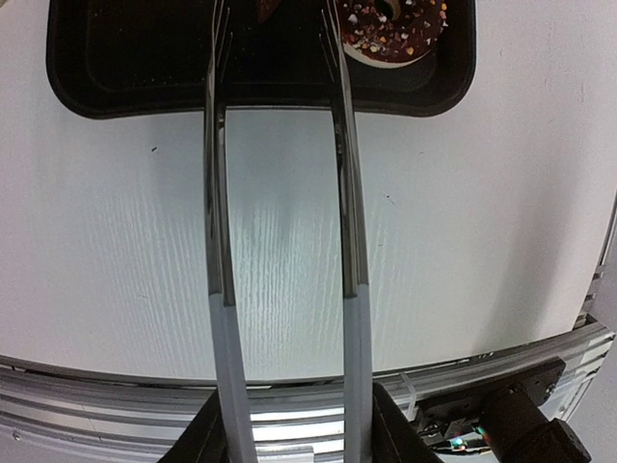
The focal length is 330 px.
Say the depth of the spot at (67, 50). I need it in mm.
I'd say 133 millimeters.
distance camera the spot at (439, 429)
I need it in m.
The spot at (439, 429) sits about 0.274 meters away.
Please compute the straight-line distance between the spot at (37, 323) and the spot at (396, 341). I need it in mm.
About 291 millimeters.
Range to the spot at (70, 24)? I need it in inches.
It's about 5.1 inches away.
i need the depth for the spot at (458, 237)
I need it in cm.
22.1 centimeters, roughly.
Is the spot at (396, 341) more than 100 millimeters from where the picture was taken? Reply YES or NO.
YES.
